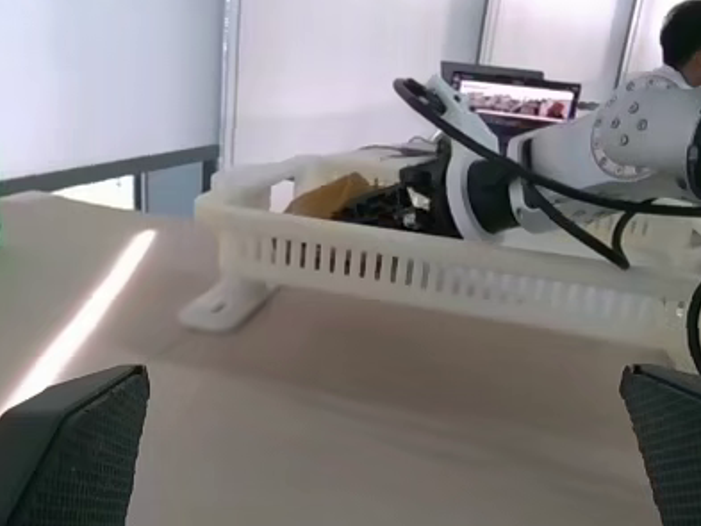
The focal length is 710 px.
Which sits closer to the camera, the point at x=90, y=503 or the point at x=603, y=314, in this frame?

point at x=90, y=503

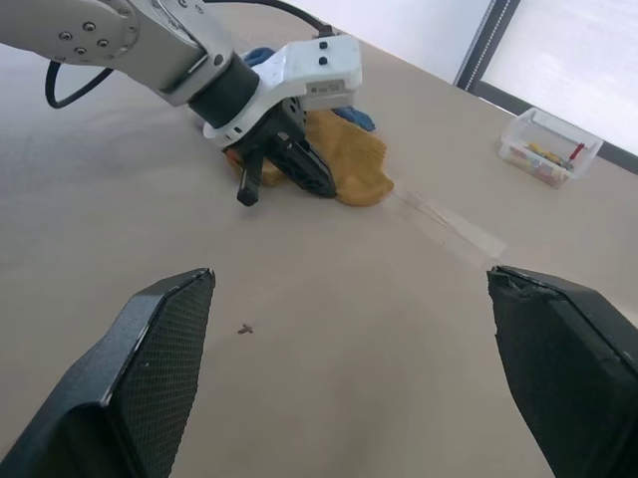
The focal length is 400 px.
Which sits closer to the camera, the point at x=42, y=35 or the point at x=538, y=286, in this frame?

point at x=538, y=286

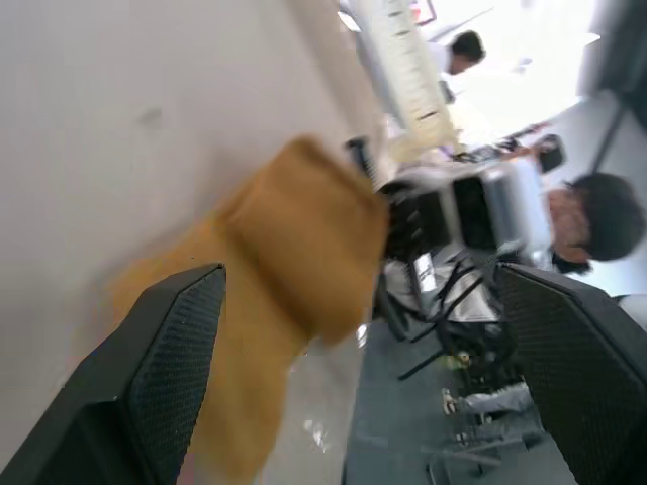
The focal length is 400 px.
Which sits closer to the camera, the point at x=419, y=308 or the point at x=202, y=250, in this frame?

point at x=202, y=250

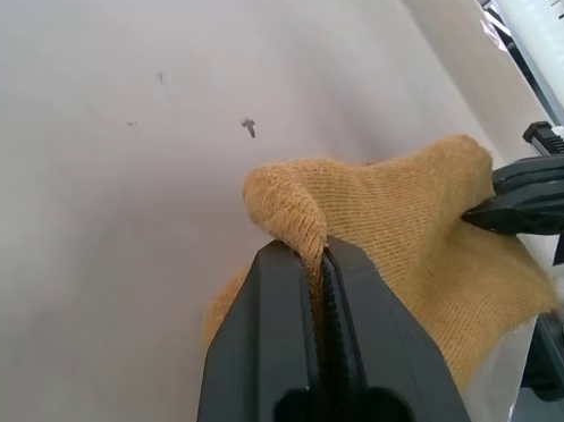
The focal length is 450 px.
Which sits closer to the camera, the point at x=364, y=266 or the point at x=491, y=212, in this frame?

point at x=364, y=266

